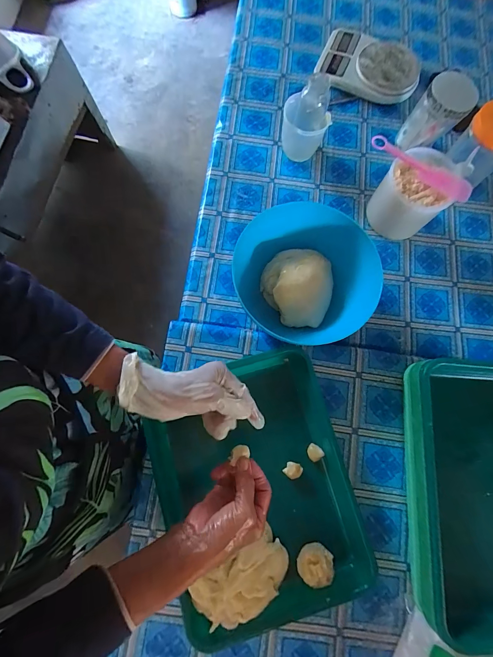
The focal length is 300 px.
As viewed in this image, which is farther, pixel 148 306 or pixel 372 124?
pixel 148 306

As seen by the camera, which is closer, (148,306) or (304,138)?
(304,138)

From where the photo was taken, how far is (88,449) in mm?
361

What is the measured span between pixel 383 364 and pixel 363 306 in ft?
0.38

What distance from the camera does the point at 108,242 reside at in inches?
53.14

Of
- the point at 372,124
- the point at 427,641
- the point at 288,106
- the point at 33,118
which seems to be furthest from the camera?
the point at 33,118

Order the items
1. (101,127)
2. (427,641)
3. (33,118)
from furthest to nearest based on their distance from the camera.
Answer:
(101,127)
(33,118)
(427,641)

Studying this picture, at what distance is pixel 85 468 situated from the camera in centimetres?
35.5

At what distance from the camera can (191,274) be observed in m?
0.59

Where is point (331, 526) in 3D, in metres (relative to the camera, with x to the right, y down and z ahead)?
(0.131, 0.306, 0.468)

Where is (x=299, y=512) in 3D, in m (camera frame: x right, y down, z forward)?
(0.083, 0.289, 0.474)

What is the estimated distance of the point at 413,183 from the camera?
1.782 ft

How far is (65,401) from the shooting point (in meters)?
0.36

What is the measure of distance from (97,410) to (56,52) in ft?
4.21

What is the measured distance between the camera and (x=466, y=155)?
0.59m

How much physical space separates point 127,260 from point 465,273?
1.26 metres

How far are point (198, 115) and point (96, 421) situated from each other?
1.53 metres

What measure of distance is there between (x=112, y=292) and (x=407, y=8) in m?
1.33

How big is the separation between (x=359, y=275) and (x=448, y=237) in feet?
0.89

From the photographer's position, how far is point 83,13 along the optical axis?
4.897 ft

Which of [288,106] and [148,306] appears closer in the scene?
[288,106]

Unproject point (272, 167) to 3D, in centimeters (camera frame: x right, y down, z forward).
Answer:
(5.7, -34.7, 65.3)

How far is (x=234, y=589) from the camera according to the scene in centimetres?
39.7
